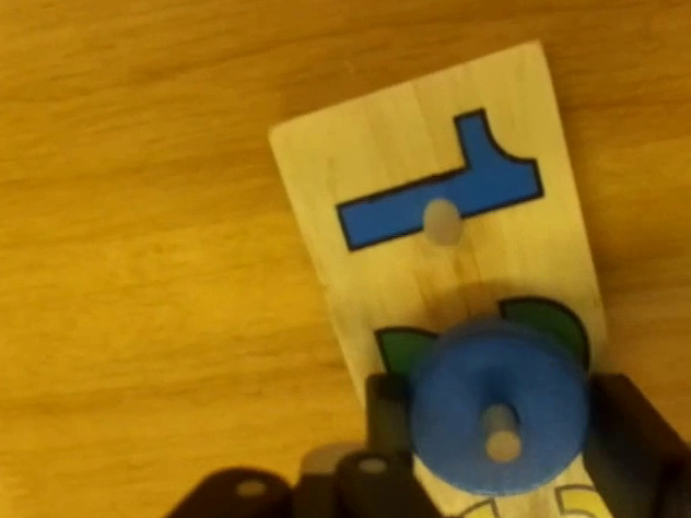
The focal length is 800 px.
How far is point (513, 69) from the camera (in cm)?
15.3
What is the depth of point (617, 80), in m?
0.156
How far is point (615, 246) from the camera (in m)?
0.168
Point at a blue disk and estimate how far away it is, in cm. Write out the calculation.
Location: (495, 364)
Edge pixels: (499, 320), (499, 495)
Size in the image = 495 − 320 = 175 px
Real size ≈ 3.5 cm
Distance = focal length × real size ÷ size in the image = 800 × 3.5 ÷ 175 = 16.0 cm
